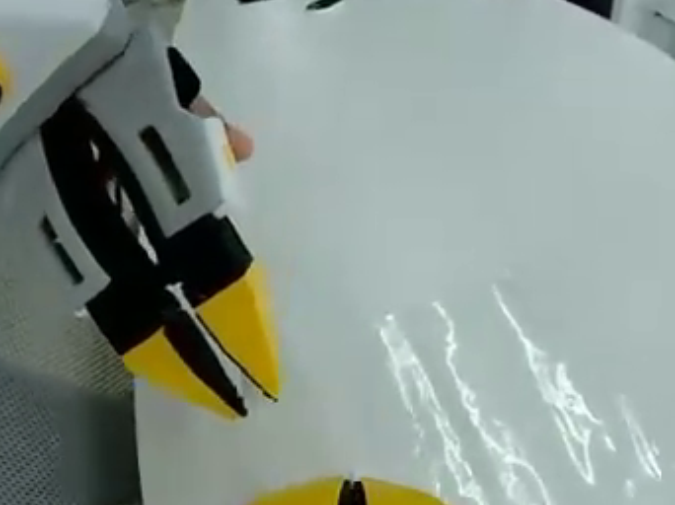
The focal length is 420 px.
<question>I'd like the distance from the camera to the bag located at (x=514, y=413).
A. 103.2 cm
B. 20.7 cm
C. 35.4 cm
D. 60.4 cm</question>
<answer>B. 20.7 cm</answer>
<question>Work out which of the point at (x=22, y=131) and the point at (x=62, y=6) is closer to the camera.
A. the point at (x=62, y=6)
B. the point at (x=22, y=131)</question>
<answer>A. the point at (x=62, y=6)</answer>
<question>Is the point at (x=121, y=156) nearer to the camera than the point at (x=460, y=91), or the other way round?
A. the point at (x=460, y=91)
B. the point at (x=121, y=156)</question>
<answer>B. the point at (x=121, y=156)</answer>
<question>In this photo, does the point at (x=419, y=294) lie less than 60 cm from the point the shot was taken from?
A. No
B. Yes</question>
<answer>B. Yes</answer>
